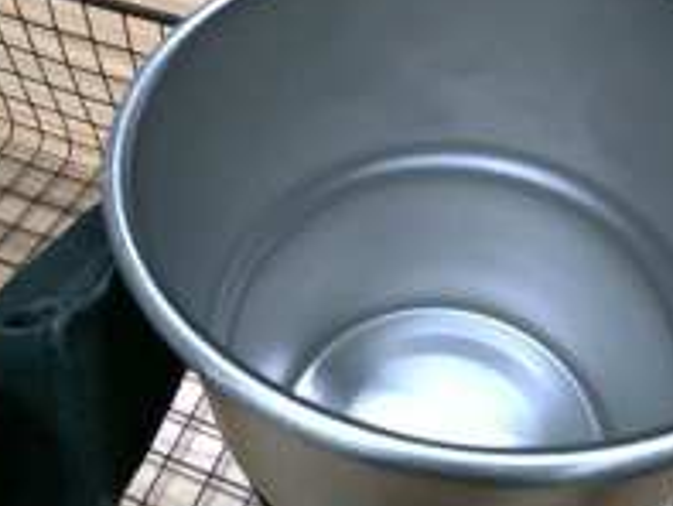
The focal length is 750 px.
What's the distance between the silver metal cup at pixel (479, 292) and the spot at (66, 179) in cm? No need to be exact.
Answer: 19 centimeters
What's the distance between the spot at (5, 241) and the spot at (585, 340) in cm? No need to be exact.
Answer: 20 centimeters
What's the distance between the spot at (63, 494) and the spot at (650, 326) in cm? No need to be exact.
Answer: 7 centimeters
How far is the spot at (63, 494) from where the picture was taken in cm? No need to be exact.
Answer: 7 centimeters
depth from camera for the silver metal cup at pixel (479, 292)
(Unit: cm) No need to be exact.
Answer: 13 centimeters
